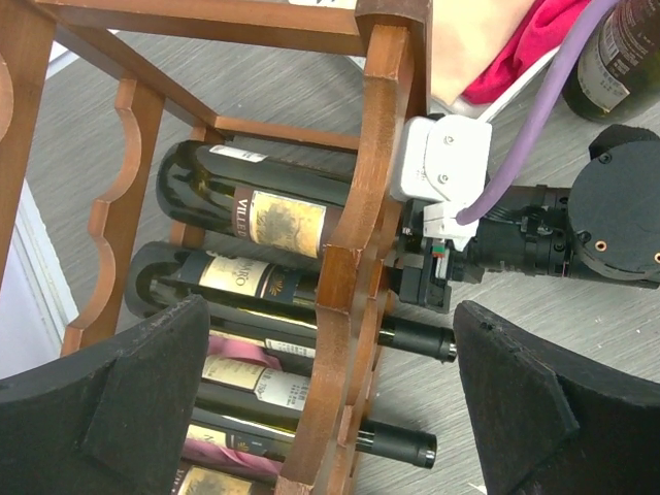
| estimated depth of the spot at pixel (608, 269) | 8.1 in |
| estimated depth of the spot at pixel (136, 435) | 3.8 in |
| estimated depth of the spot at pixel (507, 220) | 10.6 in |
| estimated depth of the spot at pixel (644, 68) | 11.6 in |
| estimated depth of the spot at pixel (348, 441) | 11.9 in |
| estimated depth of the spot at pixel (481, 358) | 4.6 in |
